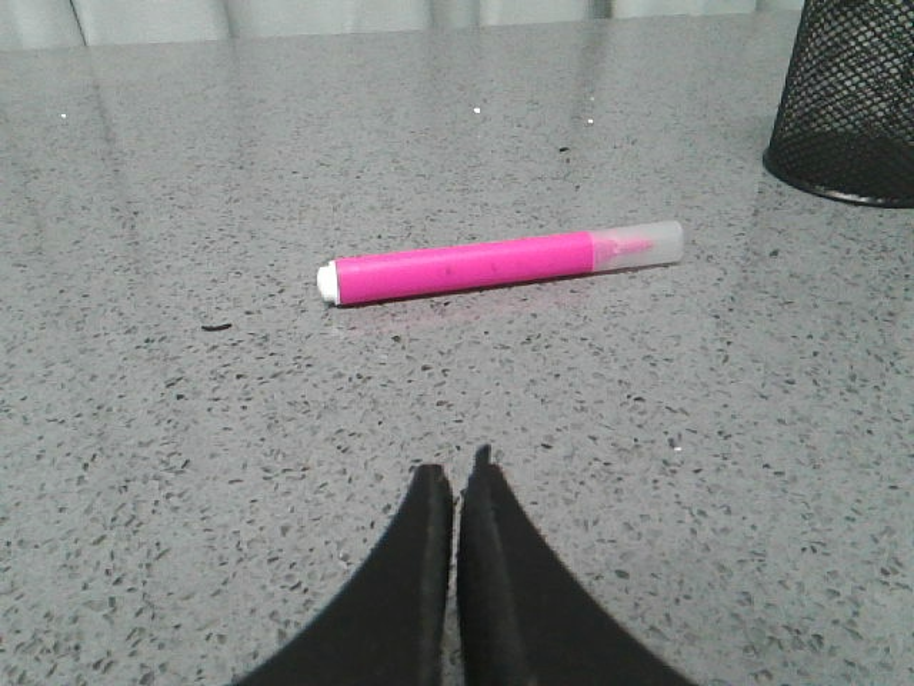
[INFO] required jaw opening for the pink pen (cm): 1.5
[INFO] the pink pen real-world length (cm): 13.3
